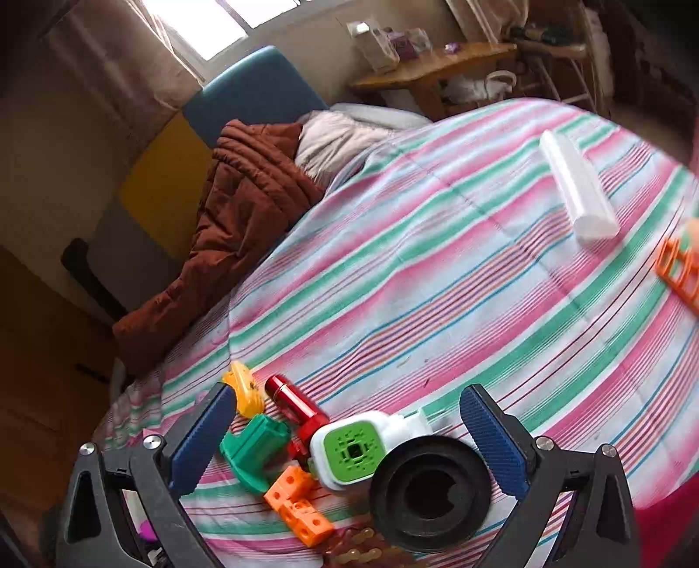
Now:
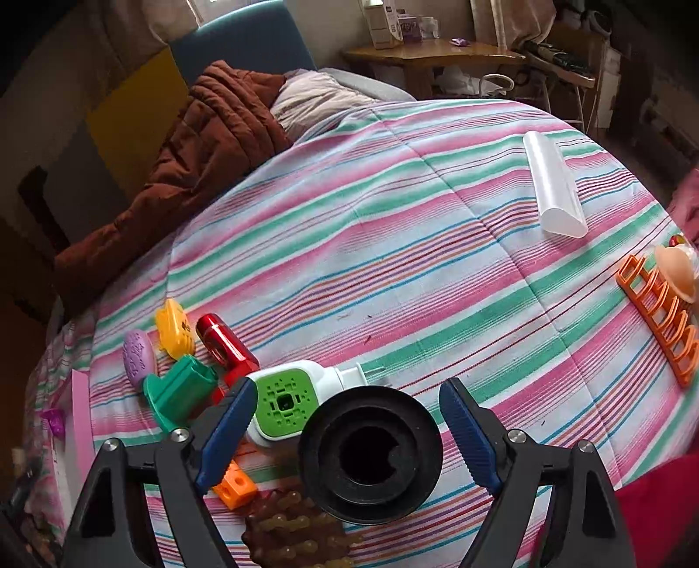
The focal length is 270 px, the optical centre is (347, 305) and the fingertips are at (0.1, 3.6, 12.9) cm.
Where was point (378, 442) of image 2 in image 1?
[439, 484]
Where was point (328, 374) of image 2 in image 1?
[393, 423]
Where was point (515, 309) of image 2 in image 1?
[561, 330]
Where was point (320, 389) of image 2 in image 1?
[387, 437]
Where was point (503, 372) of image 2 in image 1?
[555, 395]
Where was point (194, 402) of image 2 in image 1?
[269, 456]
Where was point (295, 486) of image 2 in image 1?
[367, 523]
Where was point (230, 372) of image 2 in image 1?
[302, 426]
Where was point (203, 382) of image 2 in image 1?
[276, 438]
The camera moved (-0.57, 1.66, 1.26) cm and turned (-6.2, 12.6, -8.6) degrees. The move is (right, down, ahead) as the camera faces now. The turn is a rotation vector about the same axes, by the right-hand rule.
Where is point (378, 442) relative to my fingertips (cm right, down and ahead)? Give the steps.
Same point in image 1: (439, 484)
Lens distortion: too large to triangulate
Depth by eye ≈ 10.1 cm
Right of the camera ≈ 1.3 cm
Down from the camera ≈ 5.7 cm
Offset = (right, down, depth) − fingertips = (1.3, 5.7, 10.1) − (0.1, 3.6, 12.9) = (1.2, 2.1, -2.8) cm
If I closed now, would that point be between the fingertips? maybe
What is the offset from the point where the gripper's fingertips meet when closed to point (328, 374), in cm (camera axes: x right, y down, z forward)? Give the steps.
Same point in image 1: (393, 423)
Lens distortion: too large to triangulate
Depth by eye ≈ 14.8 cm
Right of the camera = (x − centre x) × depth / focal length = (328 − 347) × 14.8 / 270 = -1.0 cm
Down from the camera = (y − centre y) × depth / focal length = (374 − 305) × 14.8 / 270 = 3.8 cm
Offset = (right, down, depth) − fingertips = (-1.0, 3.8, 14.8) − (0.1, 3.6, 12.9) = (-1.1, 0.2, 1.9) cm
If I closed now, would that point be between the fingertips? no
